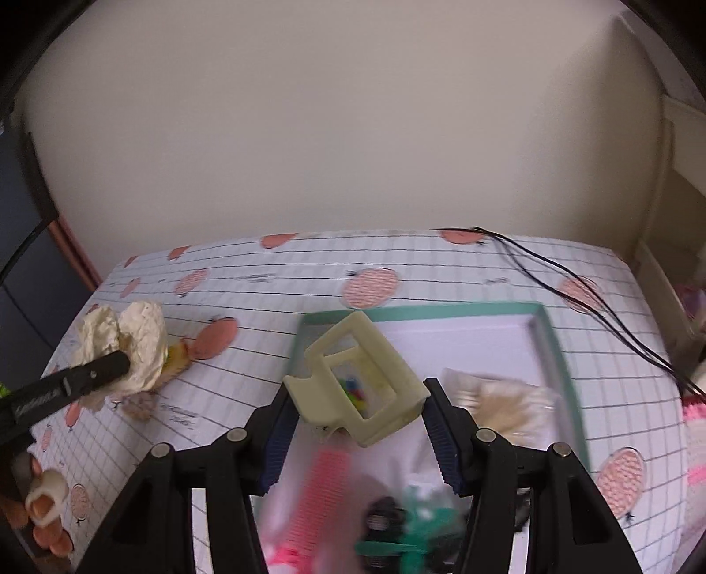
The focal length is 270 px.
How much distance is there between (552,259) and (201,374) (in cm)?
45.2

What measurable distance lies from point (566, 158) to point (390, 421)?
41.9 centimetres

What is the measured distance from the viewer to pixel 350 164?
14.38 inches

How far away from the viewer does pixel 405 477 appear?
166 mm

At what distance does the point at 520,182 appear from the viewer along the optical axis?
31.1cm

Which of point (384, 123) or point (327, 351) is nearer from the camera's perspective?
point (327, 351)

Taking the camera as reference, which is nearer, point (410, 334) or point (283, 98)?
point (410, 334)

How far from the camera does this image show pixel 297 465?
18.4 centimetres

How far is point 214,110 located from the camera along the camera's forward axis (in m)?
0.328

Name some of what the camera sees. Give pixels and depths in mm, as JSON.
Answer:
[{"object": "green clip", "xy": [411, 530], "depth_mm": 118}, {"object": "green-rimmed white tray", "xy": [557, 356], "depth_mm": 177}, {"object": "pink comb", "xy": [327, 477], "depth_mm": 155}]

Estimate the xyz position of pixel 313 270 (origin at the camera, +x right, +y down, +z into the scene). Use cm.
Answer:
(-5.9, -5.3, 35.1)

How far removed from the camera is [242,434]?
2.98 inches

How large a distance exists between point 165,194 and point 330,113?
0.457 meters

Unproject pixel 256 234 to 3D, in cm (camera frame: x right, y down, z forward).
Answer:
(-20.1, -15.3, 49.7)

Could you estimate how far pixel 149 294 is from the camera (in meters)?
0.423

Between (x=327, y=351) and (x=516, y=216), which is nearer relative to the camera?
(x=327, y=351)

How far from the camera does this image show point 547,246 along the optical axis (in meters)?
0.298

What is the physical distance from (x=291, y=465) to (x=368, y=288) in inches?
8.00
